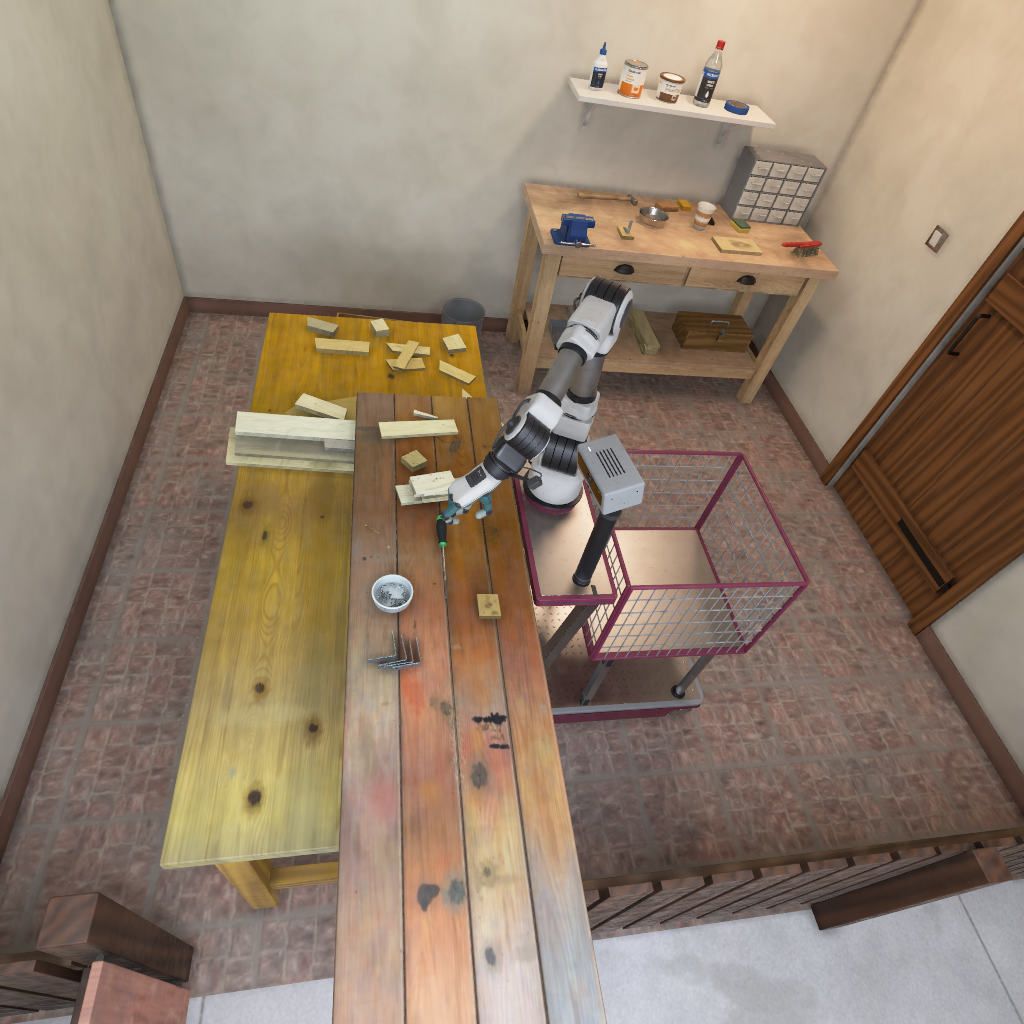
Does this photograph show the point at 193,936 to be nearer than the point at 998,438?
Yes

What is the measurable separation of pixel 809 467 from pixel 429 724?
9.508 ft

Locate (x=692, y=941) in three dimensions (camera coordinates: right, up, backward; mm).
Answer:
(546, -1298, -1905)

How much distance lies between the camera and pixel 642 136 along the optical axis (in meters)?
3.095

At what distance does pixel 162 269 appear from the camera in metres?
3.082

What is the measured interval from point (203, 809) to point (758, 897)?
55.14 inches

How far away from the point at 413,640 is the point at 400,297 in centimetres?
266.5

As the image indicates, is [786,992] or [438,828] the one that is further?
[786,992]

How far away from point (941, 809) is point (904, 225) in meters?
2.489

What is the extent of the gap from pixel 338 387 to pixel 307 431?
0.274m

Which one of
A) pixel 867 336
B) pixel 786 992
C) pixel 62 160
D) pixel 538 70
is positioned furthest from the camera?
pixel 867 336

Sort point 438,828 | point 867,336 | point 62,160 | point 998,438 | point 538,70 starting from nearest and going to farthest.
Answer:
point 438,828, point 62,160, point 998,438, point 538,70, point 867,336

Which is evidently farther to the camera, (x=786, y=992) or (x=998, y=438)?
(x=998, y=438)

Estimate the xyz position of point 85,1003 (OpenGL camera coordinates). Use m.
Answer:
(-0.716, -0.825, -1.058)

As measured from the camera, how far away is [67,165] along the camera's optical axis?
214.3cm

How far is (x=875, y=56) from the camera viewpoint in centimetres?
295.8

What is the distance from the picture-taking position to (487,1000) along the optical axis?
1.035 metres

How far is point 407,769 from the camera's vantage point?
4.100 ft

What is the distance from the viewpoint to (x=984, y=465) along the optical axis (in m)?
2.537

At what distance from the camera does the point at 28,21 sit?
6.242ft

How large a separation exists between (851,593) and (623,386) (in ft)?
5.349

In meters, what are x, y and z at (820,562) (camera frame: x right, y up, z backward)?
(1.477, -0.242, -3.018)

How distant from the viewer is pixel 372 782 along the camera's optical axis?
4.015 feet
